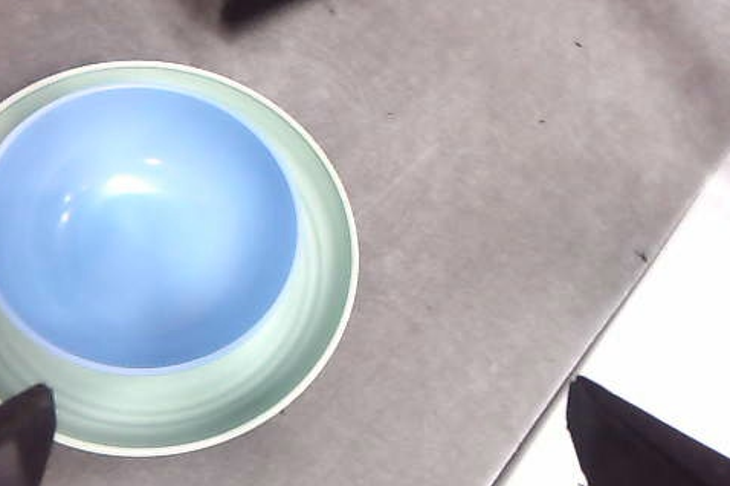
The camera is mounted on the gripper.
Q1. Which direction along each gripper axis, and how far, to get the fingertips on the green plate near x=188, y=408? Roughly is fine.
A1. left by 2 in, down by 5 in and forward by 7 in

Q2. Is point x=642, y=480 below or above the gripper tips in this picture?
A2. below

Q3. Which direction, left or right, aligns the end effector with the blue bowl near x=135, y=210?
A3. left

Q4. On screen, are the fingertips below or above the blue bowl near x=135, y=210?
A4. below

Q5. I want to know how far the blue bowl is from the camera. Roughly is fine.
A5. 14 in

